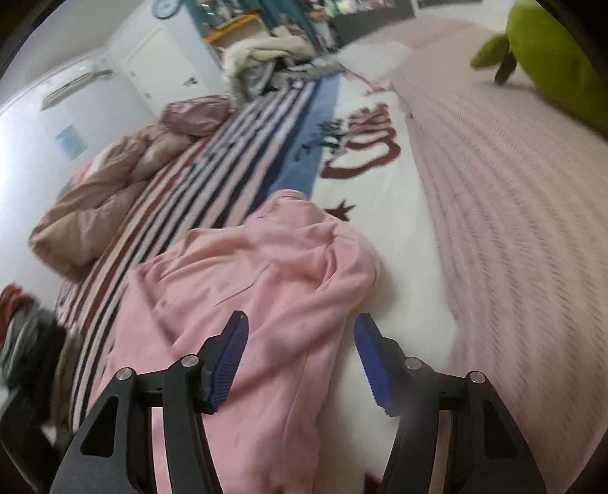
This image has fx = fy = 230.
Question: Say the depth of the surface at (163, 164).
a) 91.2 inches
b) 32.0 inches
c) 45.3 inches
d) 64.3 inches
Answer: b

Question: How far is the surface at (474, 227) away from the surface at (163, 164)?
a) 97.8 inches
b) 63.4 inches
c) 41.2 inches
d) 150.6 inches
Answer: c

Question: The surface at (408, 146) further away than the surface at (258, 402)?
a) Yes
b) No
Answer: a

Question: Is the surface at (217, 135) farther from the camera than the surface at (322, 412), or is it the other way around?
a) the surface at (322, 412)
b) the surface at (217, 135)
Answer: b

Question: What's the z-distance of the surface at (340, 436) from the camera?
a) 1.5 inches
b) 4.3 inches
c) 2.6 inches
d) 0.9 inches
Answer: b

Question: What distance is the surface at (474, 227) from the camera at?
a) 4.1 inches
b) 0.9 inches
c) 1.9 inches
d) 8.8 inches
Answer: a

